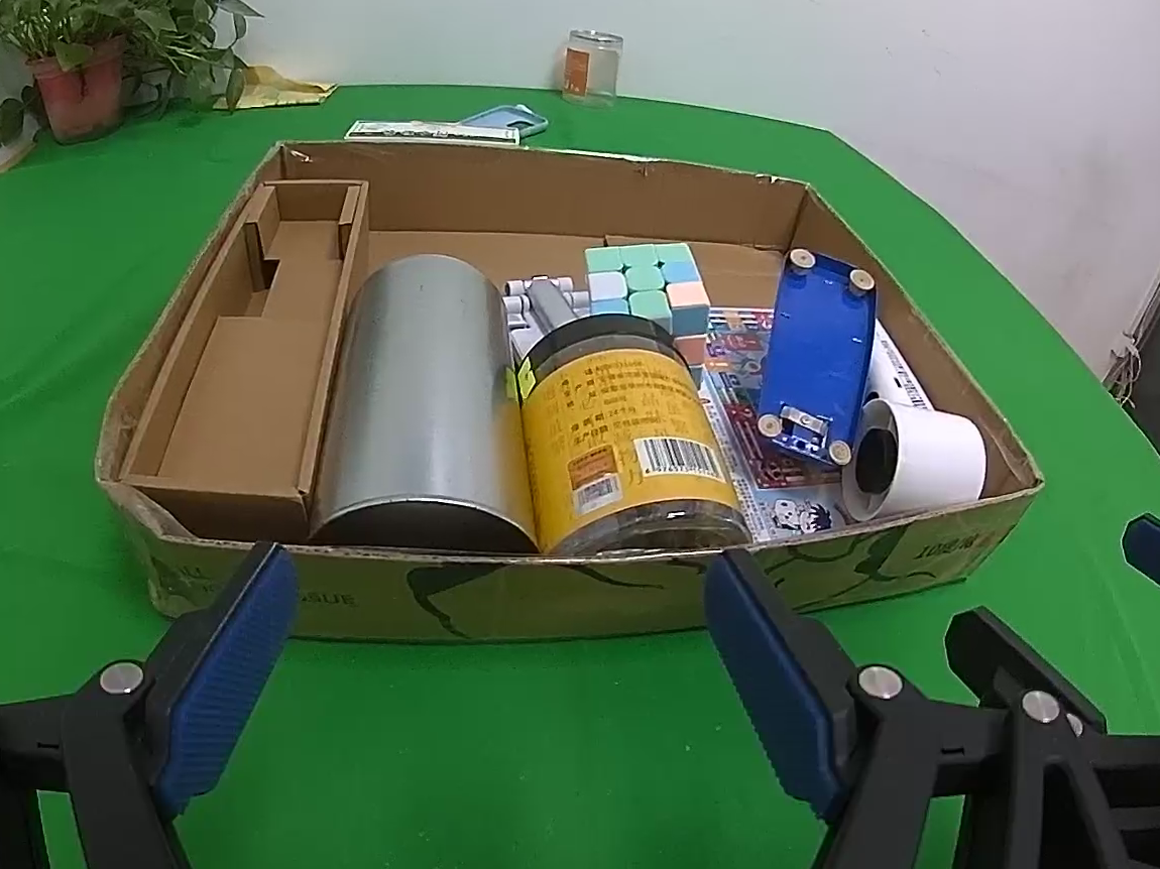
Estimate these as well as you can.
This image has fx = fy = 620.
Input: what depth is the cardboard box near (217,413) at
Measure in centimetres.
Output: ~26.5 cm
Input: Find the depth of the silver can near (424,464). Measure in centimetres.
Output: ~21.0 cm
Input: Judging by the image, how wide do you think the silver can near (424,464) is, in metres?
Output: ~0.076 m
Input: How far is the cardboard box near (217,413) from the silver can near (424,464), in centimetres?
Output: ~11.8 cm
